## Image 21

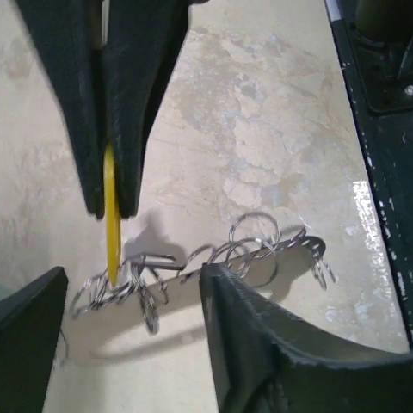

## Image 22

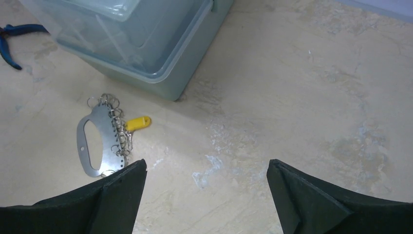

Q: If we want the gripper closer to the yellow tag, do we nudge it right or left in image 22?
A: left
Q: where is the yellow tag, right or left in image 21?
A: left
